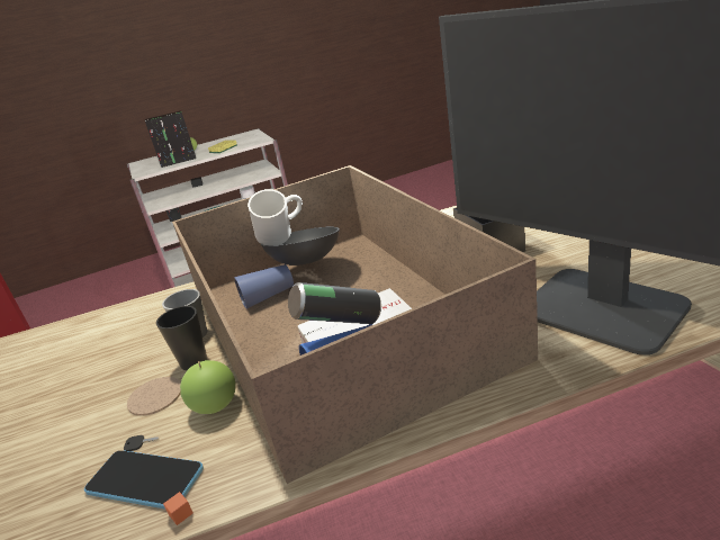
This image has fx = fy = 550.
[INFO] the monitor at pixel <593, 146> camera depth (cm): 78
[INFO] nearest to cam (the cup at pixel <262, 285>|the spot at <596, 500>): cup at pixel <262, 285>
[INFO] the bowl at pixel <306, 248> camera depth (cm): 105
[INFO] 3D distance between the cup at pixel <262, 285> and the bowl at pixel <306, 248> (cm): 11
